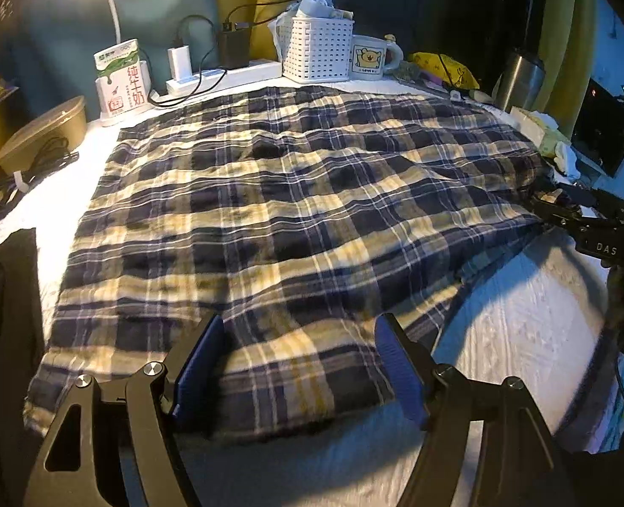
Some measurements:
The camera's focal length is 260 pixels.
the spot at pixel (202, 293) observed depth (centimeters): 11.5
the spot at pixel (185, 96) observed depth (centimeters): 29.0
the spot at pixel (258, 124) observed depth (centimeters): 20.0
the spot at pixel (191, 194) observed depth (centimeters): 15.1
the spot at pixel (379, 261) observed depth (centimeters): 12.5
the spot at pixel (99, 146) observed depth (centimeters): 21.9
